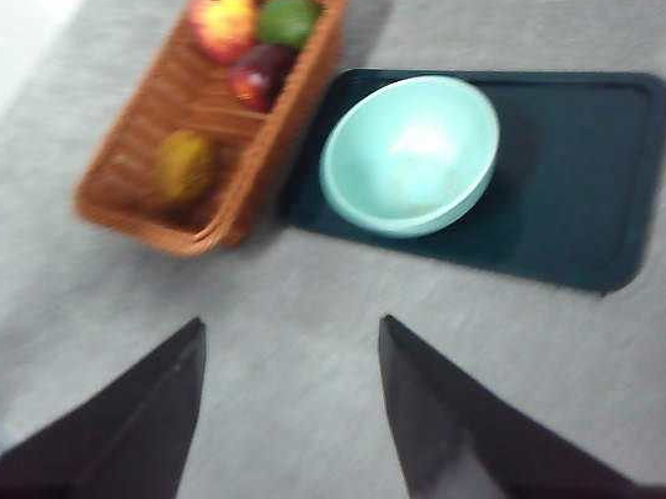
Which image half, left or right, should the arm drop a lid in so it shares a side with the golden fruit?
left
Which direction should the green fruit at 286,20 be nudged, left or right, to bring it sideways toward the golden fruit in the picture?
left
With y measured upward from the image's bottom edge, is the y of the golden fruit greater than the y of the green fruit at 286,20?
no
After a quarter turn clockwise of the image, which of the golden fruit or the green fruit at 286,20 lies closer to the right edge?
the green fruit
